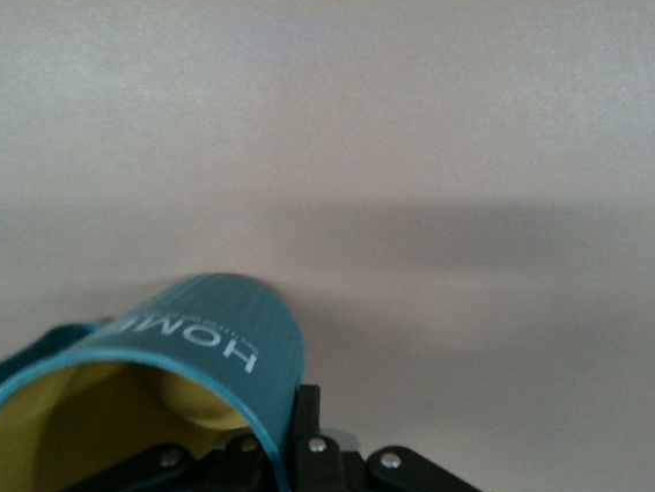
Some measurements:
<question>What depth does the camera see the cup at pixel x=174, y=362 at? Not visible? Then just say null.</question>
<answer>0.108 m</answer>
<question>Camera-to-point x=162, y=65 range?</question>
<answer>0.177 m</answer>
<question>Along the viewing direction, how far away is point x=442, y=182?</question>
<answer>0.190 m</answer>
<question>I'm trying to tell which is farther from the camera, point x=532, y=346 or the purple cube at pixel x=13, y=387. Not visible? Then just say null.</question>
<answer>null</answer>
